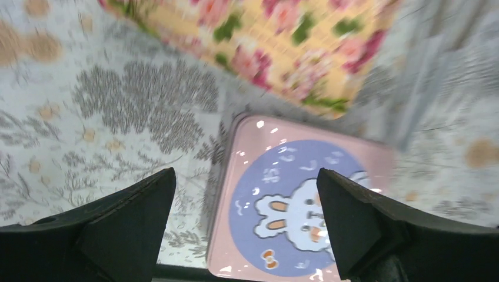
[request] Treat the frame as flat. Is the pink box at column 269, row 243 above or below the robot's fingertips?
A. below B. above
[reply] A. below
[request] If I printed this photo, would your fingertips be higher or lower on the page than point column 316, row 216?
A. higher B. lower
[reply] A. higher
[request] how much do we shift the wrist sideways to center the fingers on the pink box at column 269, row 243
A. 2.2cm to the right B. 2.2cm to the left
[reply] A. 2.2cm to the right
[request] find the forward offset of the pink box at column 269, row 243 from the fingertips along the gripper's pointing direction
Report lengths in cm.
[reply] 1.1cm
